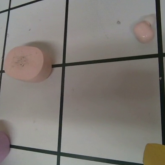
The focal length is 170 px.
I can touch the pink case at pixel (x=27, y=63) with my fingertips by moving 1.7 inches left, 0.7 inches up and 4.4 inches forward.
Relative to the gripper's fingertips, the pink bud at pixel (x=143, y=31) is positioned 2.8 inches right, 2.1 inches up and 3.7 inches forward.
